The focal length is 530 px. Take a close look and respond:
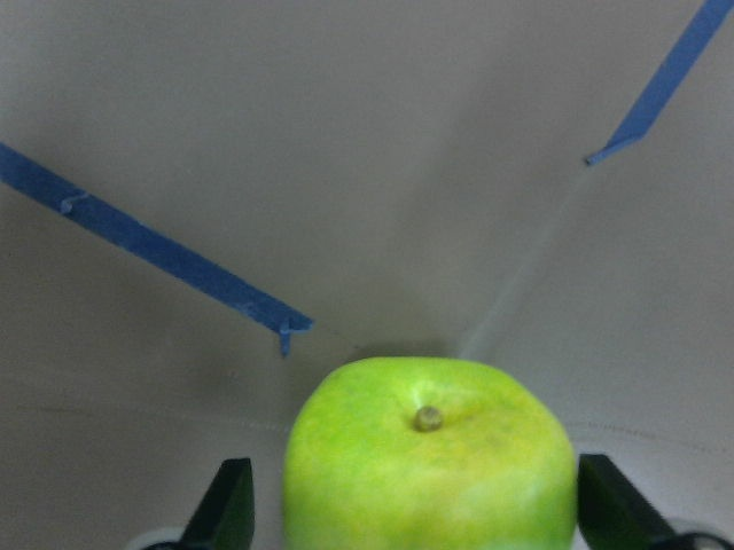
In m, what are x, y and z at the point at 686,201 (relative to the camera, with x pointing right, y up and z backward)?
(0.111, 0.026, -0.186)

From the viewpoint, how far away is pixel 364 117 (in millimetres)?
165

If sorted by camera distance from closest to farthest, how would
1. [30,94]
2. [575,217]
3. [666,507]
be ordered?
[30,94]
[575,217]
[666,507]

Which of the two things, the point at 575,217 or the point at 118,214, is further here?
the point at 575,217

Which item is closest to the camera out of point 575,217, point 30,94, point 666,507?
point 30,94

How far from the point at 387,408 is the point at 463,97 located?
9.9 cm

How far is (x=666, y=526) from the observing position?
0.366 feet

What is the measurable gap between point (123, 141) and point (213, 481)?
0.100 metres

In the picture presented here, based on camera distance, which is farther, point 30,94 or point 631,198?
point 631,198

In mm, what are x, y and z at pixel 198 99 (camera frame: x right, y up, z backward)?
(-51, 52, -157)

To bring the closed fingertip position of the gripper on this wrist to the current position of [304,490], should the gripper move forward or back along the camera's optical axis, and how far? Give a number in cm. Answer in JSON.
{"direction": "back", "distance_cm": 2.2}

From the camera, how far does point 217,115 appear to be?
0.158m

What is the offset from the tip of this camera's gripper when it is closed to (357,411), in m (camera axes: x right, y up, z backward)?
(-0.016, 0.020, 0.012)

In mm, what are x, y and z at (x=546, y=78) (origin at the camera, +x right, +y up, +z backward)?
(56, 63, -170)

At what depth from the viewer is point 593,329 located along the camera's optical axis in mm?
190

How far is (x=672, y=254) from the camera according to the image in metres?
0.189

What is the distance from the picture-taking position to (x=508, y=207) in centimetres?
17.7

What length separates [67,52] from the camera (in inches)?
5.88

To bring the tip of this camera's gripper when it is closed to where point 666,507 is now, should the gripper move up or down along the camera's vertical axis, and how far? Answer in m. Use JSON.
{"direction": "down", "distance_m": 0.035}

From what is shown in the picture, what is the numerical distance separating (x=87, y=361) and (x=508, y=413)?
13.0 cm

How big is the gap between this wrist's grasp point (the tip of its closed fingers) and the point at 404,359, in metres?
0.033

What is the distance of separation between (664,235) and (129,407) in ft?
0.628

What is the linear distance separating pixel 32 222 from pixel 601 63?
18.4 centimetres

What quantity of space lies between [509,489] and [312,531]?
5.0cm

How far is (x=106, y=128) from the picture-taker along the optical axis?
15.5 cm

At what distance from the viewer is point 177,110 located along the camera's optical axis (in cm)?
15.6

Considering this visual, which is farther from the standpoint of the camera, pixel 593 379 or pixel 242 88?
pixel 593 379
